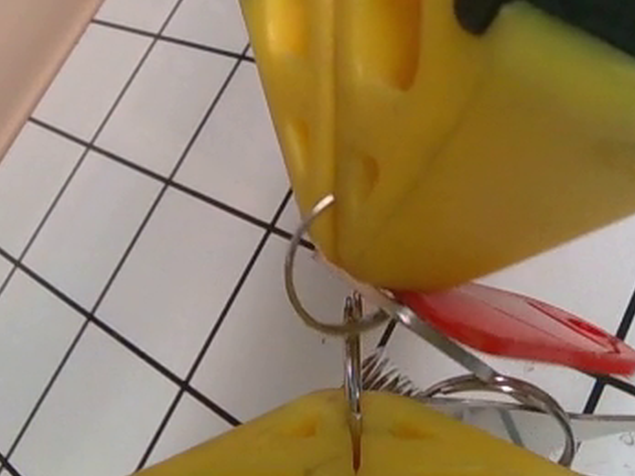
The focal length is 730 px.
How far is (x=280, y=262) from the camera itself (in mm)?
411

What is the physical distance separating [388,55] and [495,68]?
1.8 cm

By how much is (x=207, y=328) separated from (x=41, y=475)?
136mm

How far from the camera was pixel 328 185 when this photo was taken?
77 millimetres

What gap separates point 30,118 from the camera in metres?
0.608

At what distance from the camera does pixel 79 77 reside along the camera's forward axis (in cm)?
59.3

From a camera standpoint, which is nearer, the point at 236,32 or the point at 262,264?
the point at 262,264

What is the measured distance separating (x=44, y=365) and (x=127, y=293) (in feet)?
0.244

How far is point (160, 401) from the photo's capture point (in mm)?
419

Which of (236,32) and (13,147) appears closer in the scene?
(236,32)

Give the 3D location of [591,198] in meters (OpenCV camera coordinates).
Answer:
(0.026, -0.004, 0.067)

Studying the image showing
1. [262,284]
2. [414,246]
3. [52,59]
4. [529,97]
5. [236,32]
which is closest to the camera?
[529,97]

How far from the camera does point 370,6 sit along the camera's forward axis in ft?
0.212

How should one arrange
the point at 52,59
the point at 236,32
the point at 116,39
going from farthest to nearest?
the point at 52,59
the point at 116,39
the point at 236,32

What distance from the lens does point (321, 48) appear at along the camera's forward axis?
0.233 feet

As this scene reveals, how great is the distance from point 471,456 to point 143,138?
1.550ft

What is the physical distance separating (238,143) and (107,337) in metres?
0.146

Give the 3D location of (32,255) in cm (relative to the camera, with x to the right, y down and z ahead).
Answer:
(-20.6, 1.2, 53.2)

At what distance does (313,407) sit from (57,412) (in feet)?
1.353

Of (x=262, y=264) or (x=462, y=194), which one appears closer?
(x=462, y=194)

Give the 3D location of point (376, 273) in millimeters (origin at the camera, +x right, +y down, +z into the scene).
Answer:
(6, 4, 78)

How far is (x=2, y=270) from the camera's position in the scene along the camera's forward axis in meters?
0.544

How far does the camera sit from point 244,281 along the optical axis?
0.420 meters
